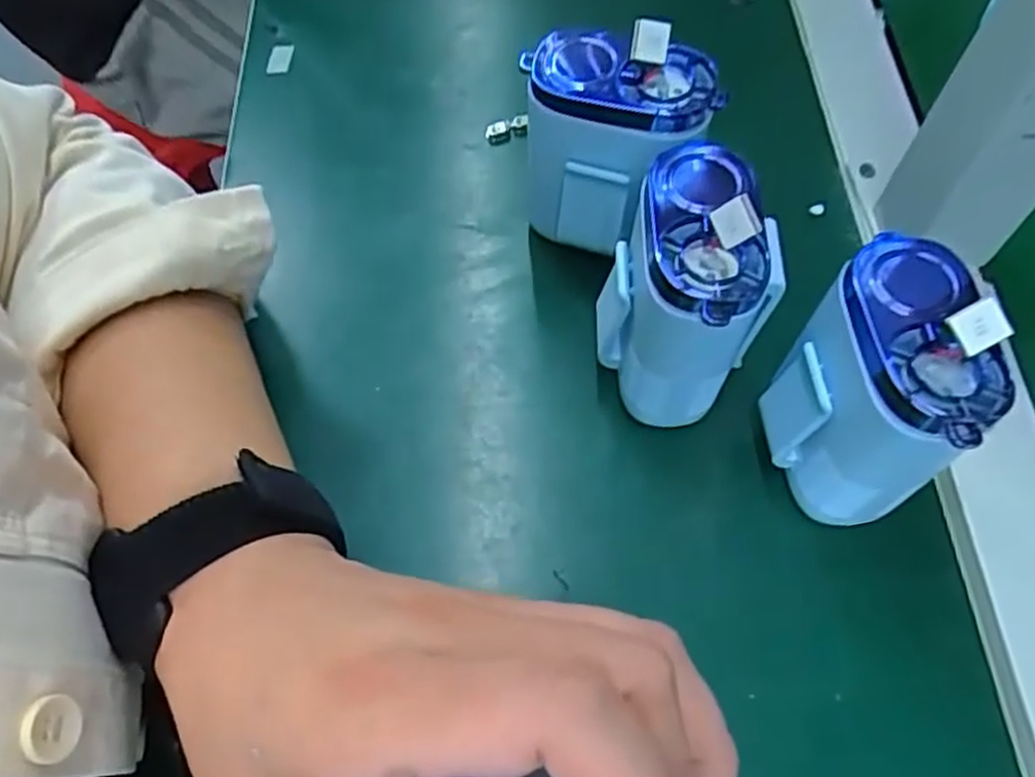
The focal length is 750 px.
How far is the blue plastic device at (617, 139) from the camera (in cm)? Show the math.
Opposite edges: (609, 31), (609, 256)
True size ≈ 9.0 cm
Size in pixels = 256 - 31 = 225 px
Distance from the camera = focal length · true size / size in pixels = 750 · 9.0 / 225 = 30.0 cm
